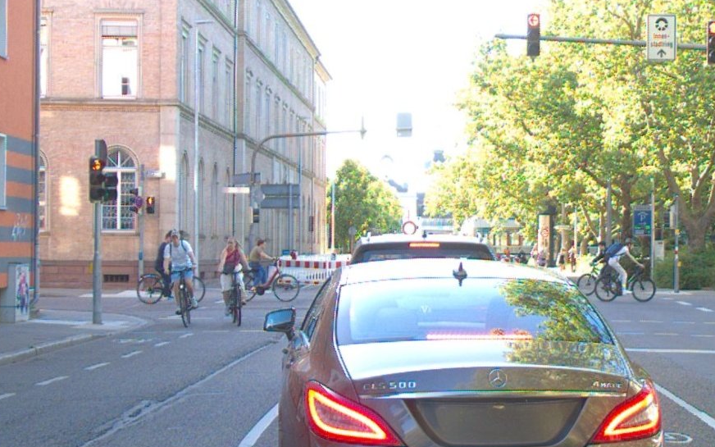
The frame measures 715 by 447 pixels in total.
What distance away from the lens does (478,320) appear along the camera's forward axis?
5.71 m

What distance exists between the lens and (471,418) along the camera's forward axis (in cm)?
565

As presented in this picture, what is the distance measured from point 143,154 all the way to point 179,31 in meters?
4.11

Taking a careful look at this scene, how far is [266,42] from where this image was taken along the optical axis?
2547 inches

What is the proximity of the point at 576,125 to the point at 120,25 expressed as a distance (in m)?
26.9

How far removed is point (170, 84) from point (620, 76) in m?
15.8

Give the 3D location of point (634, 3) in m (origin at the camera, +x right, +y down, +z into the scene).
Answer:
(10.21, -7.75, 48.29)

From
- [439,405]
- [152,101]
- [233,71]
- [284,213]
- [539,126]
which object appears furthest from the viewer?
[284,213]

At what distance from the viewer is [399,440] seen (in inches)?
223

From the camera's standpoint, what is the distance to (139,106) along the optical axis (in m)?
44.9

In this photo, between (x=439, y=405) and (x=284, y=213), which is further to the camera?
(x=284, y=213)

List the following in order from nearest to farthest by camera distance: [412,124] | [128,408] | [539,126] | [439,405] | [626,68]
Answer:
[439,405]
[128,408]
[412,124]
[626,68]
[539,126]

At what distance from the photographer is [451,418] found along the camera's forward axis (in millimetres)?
5650

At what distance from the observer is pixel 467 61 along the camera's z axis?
70986mm

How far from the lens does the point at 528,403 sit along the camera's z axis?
566cm

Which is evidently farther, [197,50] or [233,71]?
[233,71]

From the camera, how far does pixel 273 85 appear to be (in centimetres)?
6720

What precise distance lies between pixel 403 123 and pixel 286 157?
2560 centimetres

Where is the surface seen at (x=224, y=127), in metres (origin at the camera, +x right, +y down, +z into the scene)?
(-5.28, -3.65, 53.57)

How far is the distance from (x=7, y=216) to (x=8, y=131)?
5.09 ft

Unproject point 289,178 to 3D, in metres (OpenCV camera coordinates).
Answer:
(-3.71, -2.39, 73.98)

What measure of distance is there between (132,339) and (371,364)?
17931mm

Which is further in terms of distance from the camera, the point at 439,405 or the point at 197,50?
the point at 197,50
